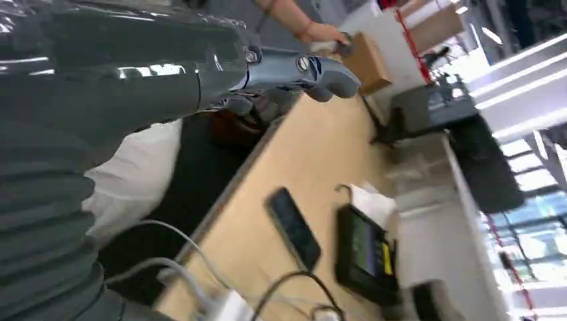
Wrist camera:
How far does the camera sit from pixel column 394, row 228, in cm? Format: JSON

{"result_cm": 94.3}

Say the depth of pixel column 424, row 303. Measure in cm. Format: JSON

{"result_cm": 57.1}

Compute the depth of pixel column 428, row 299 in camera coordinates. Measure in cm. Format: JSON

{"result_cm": 57.0}

